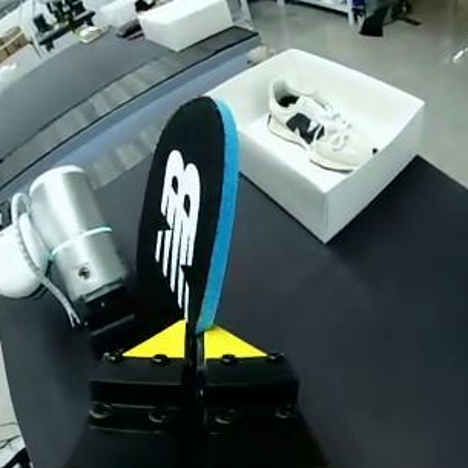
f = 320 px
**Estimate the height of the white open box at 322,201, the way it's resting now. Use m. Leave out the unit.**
0.142

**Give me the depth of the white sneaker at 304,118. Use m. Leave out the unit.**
0.627

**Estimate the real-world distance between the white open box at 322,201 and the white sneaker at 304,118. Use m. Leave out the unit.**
0.256

